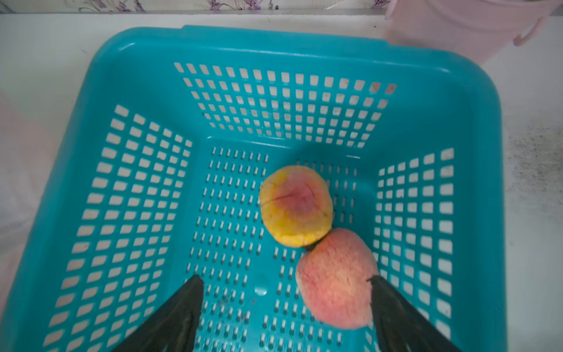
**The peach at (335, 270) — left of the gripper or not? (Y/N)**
N.

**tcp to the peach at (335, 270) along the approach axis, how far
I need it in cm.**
Approximately 3.7 cm.

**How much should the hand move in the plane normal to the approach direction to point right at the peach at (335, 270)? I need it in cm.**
Right by 3.7 cm, down by 3.4 cm.

